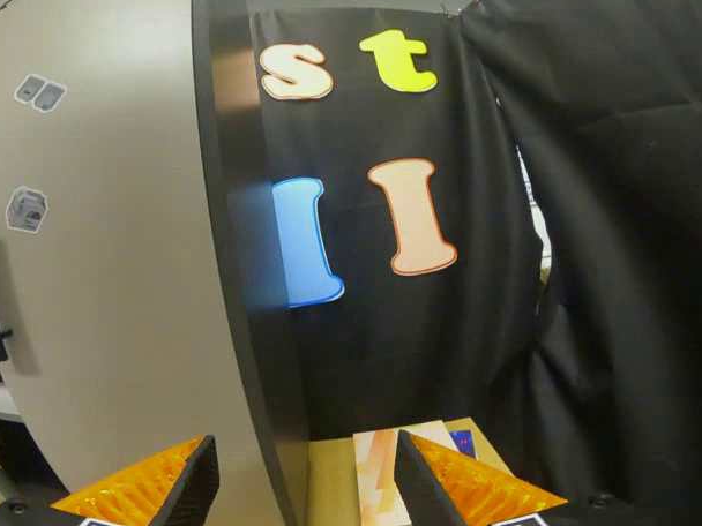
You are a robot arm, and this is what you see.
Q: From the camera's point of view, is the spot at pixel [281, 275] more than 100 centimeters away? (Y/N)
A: N
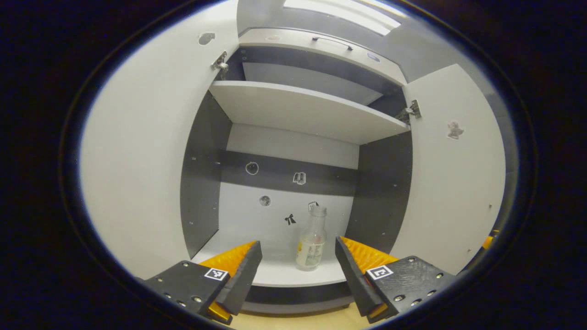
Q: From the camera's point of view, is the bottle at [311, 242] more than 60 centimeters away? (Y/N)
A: N
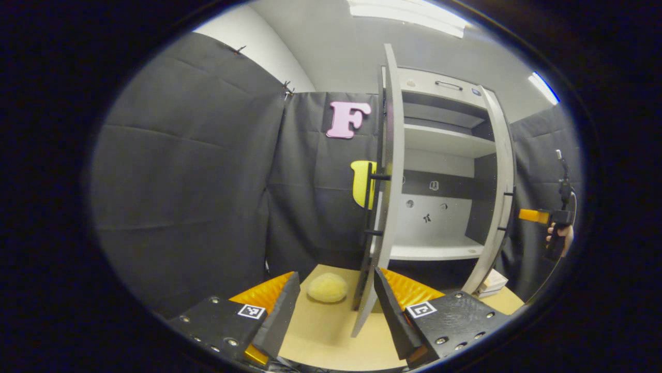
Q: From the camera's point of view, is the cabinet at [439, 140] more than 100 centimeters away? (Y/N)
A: N
